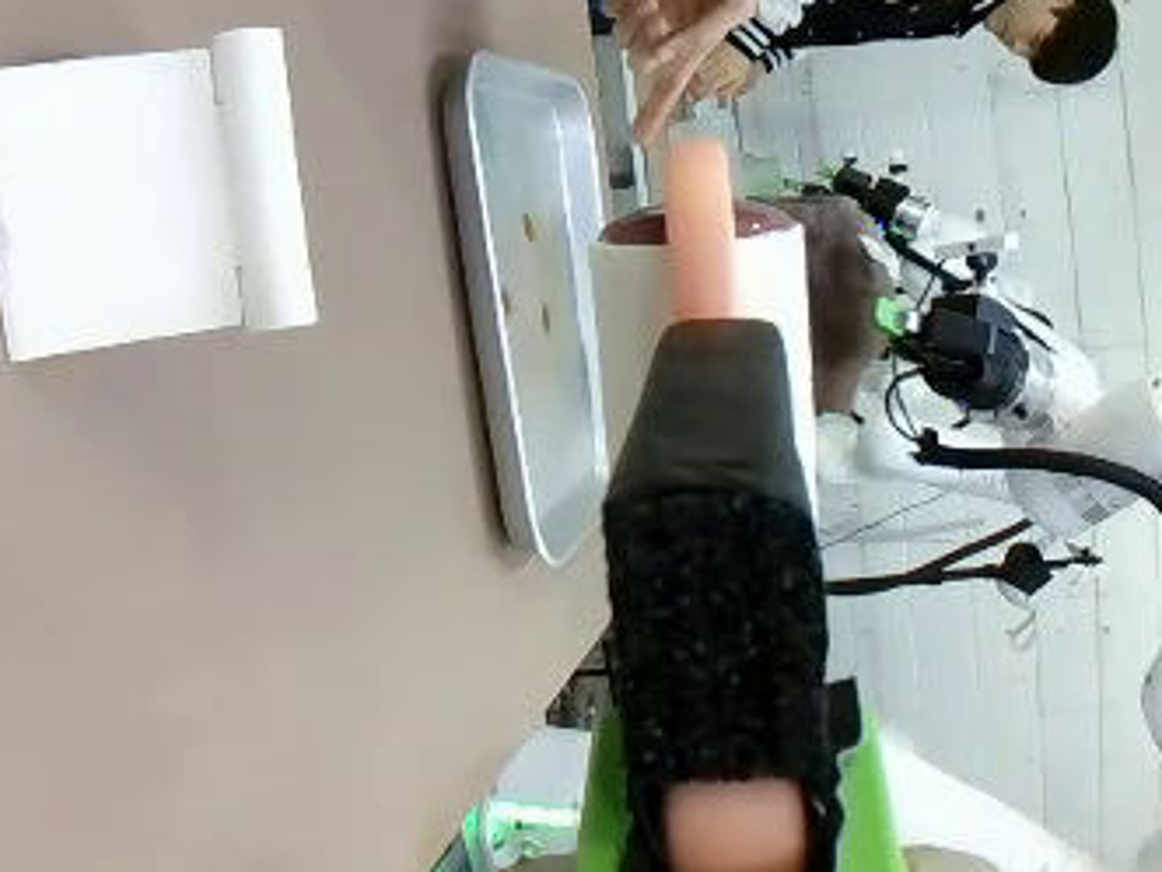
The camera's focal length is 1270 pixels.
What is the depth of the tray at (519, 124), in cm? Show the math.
Actual span ~ 36.3 cm
Opposite edges: (512, 61), (567, 555)
Apparent span = sqrt((567 - 512)**2 + (555 - 61)**2) = 497 px
Distance from the camera = focal length * actual span / apparent span = 1270 * 36.3 / 497 = 92.8 cm
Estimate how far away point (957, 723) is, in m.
3.691
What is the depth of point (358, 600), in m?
0.647
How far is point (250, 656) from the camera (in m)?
0.541
